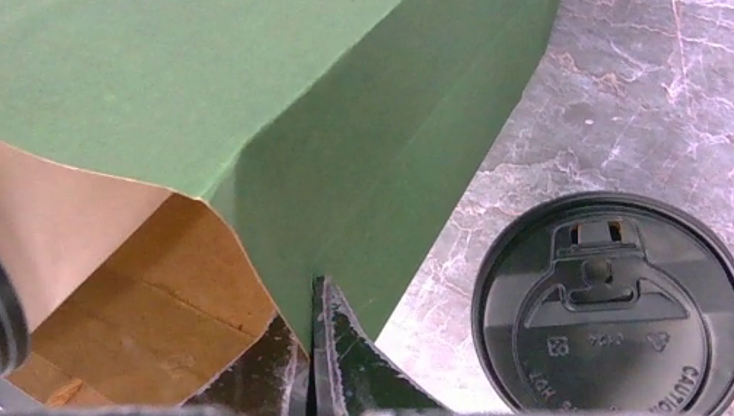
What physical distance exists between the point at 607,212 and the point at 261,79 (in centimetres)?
14.4

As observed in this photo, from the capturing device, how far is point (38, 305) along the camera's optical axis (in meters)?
0.146

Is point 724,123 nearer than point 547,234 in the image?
No

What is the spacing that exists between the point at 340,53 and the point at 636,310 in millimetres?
144

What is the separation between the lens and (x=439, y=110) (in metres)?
0.188

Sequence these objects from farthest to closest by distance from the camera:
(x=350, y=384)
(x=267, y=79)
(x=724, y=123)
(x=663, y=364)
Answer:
(x=724, y=123) → (x=663, y=364) → (x=267, y=79) → (x=350, y=384)

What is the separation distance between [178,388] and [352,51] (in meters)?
0.117

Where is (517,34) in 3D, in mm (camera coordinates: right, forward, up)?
(56, 244, 65)

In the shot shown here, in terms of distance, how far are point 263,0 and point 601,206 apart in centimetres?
14.2

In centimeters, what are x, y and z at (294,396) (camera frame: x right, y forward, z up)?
(-1.0, 8.2, -2.5)

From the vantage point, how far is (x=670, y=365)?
8.14 inches

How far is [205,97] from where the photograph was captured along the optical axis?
0.105m

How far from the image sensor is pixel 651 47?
317 millimetres

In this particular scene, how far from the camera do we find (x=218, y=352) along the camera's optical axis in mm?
195

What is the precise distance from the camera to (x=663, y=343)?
20.7 centimetres

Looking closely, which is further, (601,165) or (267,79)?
(601,165)

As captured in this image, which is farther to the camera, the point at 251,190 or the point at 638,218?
the point at 638,218

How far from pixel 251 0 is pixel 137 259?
129 millimetres

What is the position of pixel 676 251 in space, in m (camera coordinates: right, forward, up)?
(0.097, 0.205, -0.014)

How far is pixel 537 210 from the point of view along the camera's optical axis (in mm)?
228

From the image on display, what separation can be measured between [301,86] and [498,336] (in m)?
0.140

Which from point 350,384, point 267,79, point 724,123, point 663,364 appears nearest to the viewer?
point 350,384

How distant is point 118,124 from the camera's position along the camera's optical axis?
9.9cm
